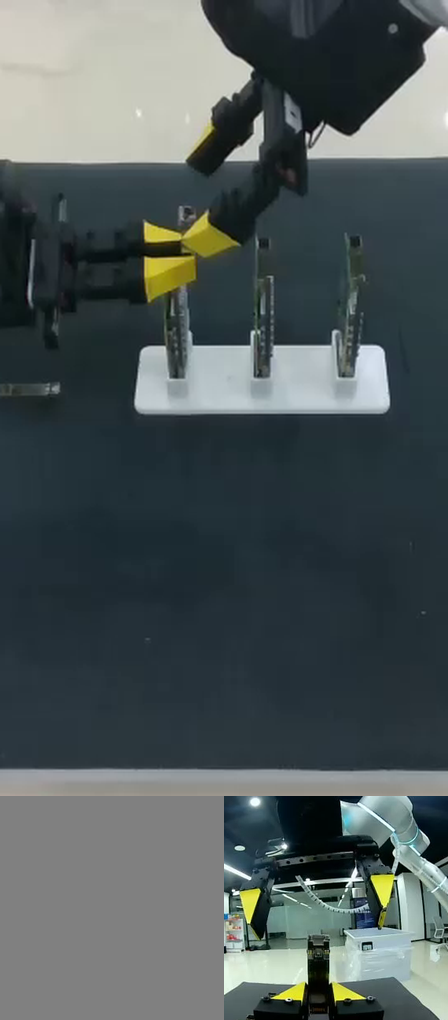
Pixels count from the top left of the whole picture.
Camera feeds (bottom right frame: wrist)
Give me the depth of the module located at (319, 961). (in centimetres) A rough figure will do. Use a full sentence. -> Looking through the camera, the module located at (319, 961) is about 10cm away.
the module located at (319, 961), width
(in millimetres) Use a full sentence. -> The width across the module located at (319, 961) works out to 14mm.
